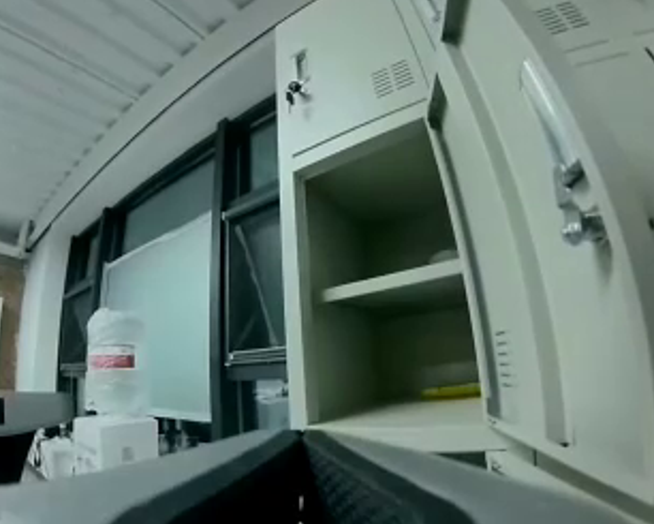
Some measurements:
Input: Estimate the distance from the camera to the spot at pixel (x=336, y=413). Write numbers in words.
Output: Twenty inches
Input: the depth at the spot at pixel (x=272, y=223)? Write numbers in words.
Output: Sixty-seven inches
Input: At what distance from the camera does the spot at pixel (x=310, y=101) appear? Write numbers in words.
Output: Twenty-three inches
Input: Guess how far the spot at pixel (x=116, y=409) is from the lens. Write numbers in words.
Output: Forty-five inches
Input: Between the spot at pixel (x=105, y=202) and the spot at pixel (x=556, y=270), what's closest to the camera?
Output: The spot at pixel (x=556, y=270)
